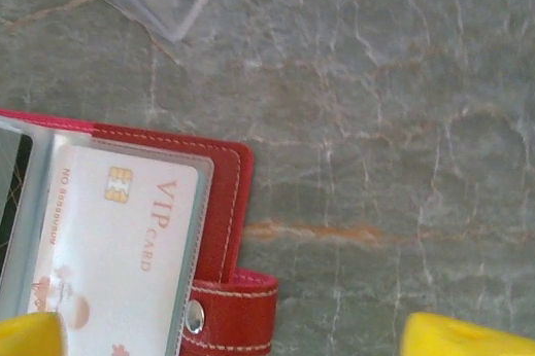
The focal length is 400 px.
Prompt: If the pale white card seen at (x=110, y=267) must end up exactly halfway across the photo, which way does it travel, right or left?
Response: Right

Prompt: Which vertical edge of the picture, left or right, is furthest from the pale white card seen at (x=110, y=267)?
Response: Right

